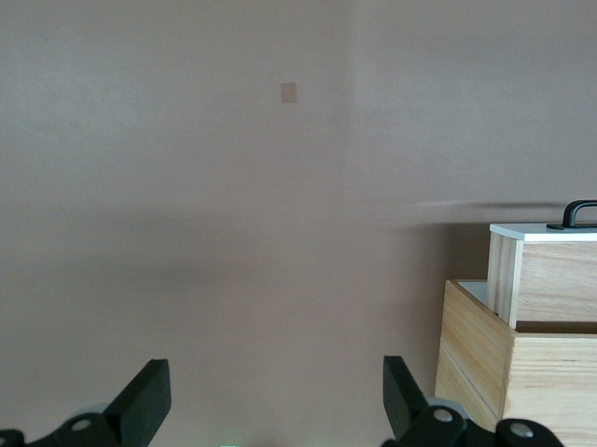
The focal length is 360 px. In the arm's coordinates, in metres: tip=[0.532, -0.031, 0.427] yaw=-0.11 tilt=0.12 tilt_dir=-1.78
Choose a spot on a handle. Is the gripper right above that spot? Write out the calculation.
Handle: at (569, 223)
Where the gripper would land: (298, 210)
Error right in the image ≈ 0.333 m
Error up in the image ≈ 0.005 m (as if seen from straight overhead; perspective puts the point's pixel below the landing spot)
Image right, in the arm's axes = (cos(yaw), sin(yaw)) = (cos(-0.11), sin(-0.11)) = (0.994, -0.110)
Image up, in the arm's axes = (-sin(yaw), cos(yaw)) = (0.110, 0.994)
Move = error right × image right + error up × image up = 0.333 × (0.994, -0.110) + 0.005 × (0.110, 0.994) = (0.332, -0.032) m
New position = tip + move = (0.532, -0.031) + (0.332, -0.032) = (0.864, -0.063) m
Length of the move = √(0.332² + (-0.032)²) = 0.334 m
Lined up (within 0.02 m)? 0.334 ≥ 0.02, so no
